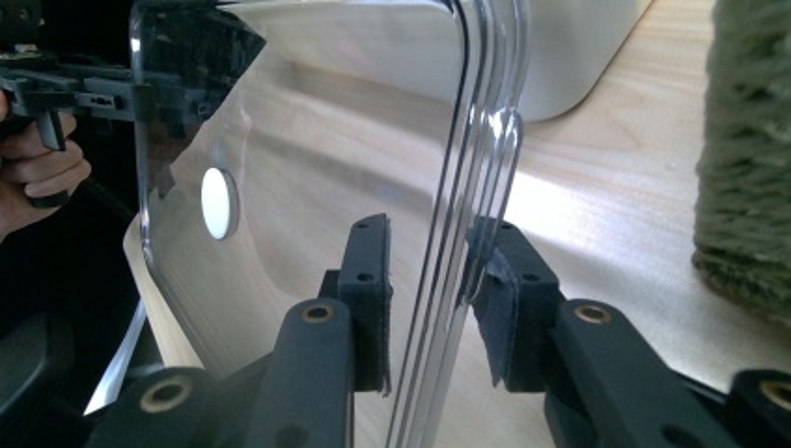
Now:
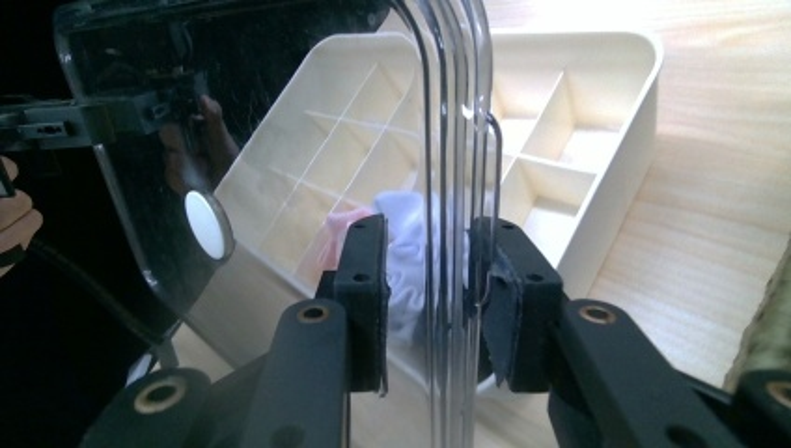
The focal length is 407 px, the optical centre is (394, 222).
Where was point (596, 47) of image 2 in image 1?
out of view
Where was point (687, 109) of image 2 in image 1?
out of view
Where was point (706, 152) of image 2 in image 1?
out of view
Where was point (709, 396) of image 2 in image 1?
on the gripper
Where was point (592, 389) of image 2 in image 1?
on the gripper
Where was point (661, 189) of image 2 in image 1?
out of view
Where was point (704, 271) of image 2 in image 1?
out of view
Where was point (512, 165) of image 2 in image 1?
out of view
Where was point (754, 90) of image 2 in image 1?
out of view
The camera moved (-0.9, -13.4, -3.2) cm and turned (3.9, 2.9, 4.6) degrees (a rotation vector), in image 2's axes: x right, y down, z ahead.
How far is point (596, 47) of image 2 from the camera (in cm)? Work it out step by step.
Match in image 1: out of view, so can't triangulate
Depth ≈ 21.7 cm
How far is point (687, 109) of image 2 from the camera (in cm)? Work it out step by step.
Match in image 1: out of view, so can't triangulate
Depth ≈ 24.1 cm
